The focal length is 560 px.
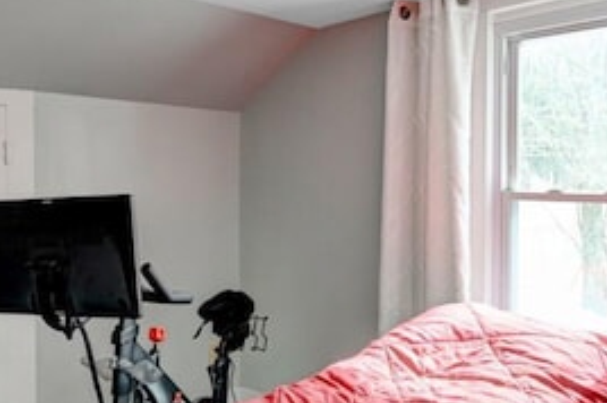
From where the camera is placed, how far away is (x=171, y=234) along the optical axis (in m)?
3.18

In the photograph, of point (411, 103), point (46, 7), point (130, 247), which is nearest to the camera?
point (130, 247)

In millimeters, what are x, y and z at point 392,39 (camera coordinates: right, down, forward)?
(410, -763, 2585)

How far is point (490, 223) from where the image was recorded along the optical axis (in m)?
2.50

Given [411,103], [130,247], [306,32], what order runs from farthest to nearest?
[306,32] > [411,103] > [130,247]

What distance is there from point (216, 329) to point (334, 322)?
71cm

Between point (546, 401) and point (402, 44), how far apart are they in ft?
5.39

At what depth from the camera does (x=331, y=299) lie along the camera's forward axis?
10.0ft

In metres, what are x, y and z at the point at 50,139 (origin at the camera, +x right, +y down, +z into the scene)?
(-1.25, -0.31, 2.67)

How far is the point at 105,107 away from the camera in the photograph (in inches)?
113

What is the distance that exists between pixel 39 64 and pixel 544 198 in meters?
2.28

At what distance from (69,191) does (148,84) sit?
2.26 ft

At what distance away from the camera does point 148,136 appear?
10.1ft

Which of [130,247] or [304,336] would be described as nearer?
[130,247]

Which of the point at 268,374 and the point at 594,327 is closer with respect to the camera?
the point at 594,327

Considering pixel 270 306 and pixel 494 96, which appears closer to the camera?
pixel 494 96

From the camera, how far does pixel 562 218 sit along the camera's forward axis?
2.35 meters

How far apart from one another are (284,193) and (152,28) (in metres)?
1.21

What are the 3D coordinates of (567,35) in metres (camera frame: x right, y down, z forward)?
(1.08, -0.69, 2.31)

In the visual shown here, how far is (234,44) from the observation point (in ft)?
9.50

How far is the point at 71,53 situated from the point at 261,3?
35.5 inches

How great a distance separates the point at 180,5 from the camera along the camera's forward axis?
247 cm

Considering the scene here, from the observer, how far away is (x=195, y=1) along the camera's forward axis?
2488 mm
